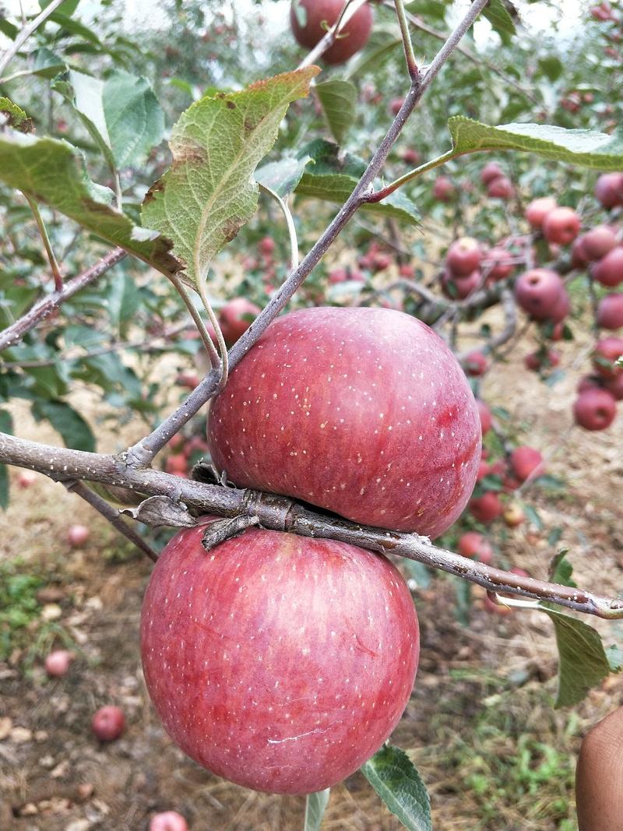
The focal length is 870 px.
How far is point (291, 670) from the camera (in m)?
0.26
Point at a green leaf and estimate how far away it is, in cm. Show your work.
Location: (219, 168)
Edges: (183, 277), (284, 73)
Size in the image = sqrt((284 - 183)**2 + (277 - 73)**2) = 228 px
True size ~ 6.3 cm
Distance = focal length * true size / size in the image = 870 * 6.3 / 228 = 24.0 cm
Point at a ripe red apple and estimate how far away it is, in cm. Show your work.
Location: (278, 656)
Edges: (144, 608), (406, 701)
Size in the image = sqrt((406 - 144)**2 + (701 - 608)**2) = 278 px
True size ~ 8.5 cm
Distance = focal length * true size / size in the image = 870 * 8.5 / 278 = 26.6 cm
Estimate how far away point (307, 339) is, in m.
0.28
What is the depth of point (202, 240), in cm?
25.5
